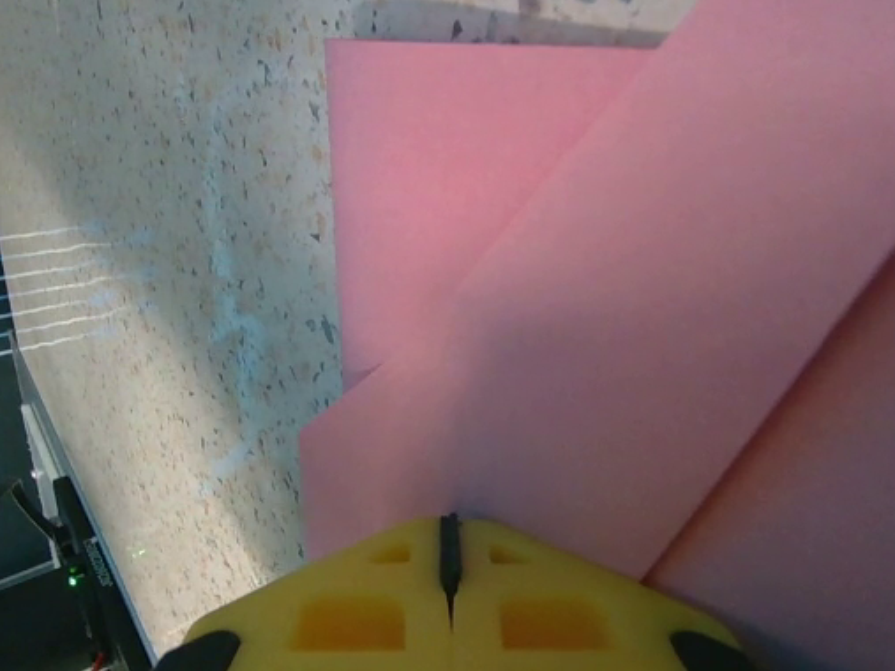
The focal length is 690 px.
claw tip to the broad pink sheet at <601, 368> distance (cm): 3.9
